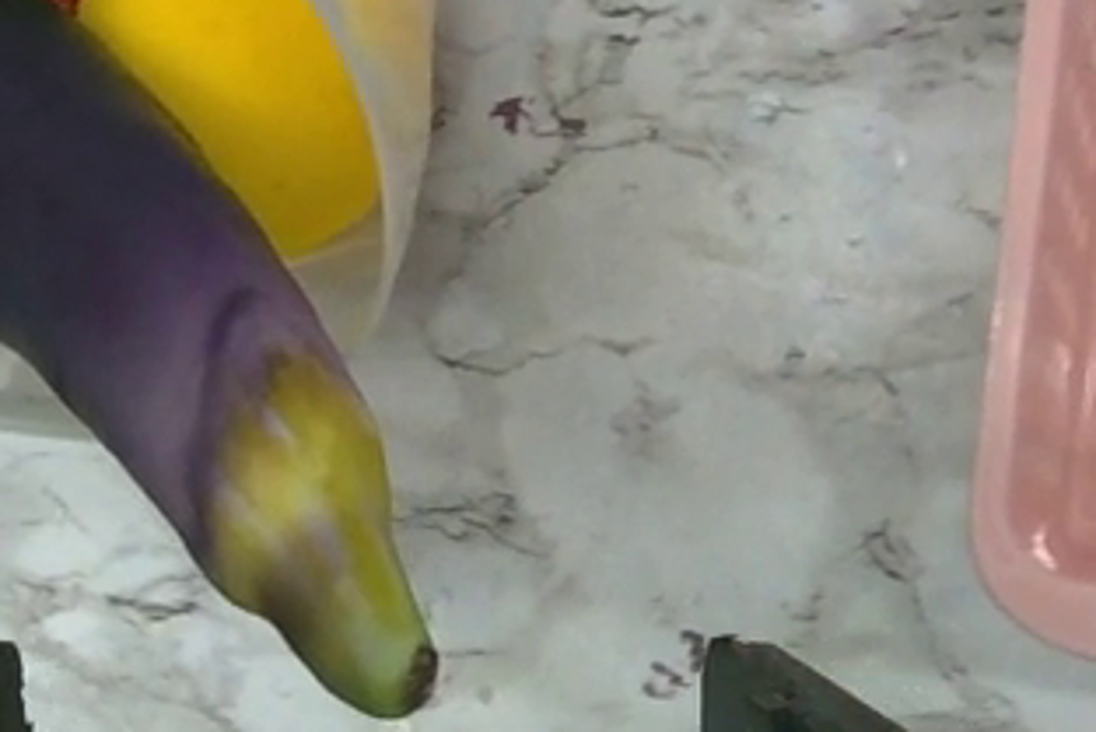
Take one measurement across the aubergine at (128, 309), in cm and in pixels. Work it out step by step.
Physical size ≈ 3.5 cm
Edge pixels: (50, 385), (237, 205)
Size in pixels = sqrt((237 - 50)^2 + (385 - 205)^2) = 260 px
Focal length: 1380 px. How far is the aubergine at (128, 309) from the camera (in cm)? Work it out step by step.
Distance from the camera = focal length * physical size / size in pixels = 1380 * 3.5 / 260 = 18.6 cm
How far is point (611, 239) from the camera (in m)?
0.32
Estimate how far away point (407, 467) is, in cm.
34.3
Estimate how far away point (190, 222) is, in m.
0.18
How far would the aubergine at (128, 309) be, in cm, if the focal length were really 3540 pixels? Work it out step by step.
Distance from the camera = focal length * physical size / size in pixels = 3540 * 3.5 / 260 = 47.7 cm
